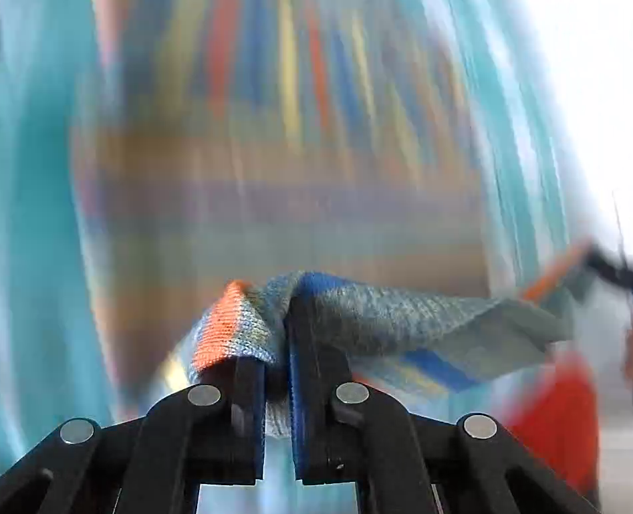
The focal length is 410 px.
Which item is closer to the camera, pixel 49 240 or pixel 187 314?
pixel 49 240

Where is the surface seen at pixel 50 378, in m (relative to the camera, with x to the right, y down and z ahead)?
(-0.106, 0.054, 0.139)

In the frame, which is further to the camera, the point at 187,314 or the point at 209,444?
the point at 187,314

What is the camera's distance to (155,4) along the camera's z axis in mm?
188

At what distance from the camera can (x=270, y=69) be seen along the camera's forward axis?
237 mm

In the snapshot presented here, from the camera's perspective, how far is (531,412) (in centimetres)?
40.9

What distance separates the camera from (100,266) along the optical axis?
16.0 cm

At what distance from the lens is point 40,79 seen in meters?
0.148

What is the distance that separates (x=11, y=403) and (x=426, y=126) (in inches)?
13.77

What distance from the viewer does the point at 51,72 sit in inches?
5.96

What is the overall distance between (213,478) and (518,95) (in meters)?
0.627

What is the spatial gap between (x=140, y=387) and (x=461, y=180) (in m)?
0.312

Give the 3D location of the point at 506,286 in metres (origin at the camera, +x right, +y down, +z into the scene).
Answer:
(0.199, 0.035, 0.401)

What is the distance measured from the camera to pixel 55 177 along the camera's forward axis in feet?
0.496

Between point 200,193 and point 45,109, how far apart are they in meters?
0.088

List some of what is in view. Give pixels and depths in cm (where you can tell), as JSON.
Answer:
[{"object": "red fleece blanket", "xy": [559, 418]}, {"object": "striped knit garment", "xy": [278, 138], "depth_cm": 23.4}]

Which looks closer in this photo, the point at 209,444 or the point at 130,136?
the point at 209,444

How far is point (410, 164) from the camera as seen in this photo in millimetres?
311
